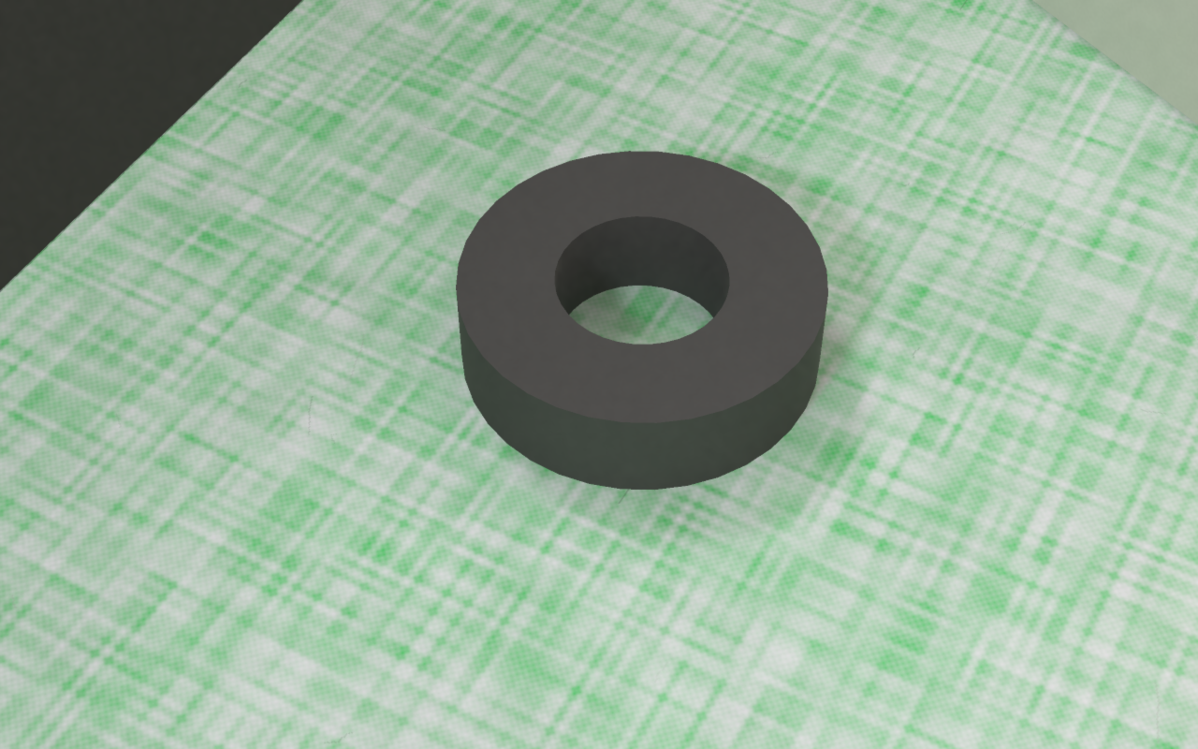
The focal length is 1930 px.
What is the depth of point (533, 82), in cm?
41.6
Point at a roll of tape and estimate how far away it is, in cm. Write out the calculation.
Position in the image: (634, 389)
Edges: (459, 320), (825, 320)
Size in the image = 825 − 459 = 366 px
Physical size ≈ 6.6 cm
Depth = focal length × physical size / size in the image = 1930 × 6.6 / 366 = 34.8 cm
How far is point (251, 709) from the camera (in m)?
0.316
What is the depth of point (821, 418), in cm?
35.6
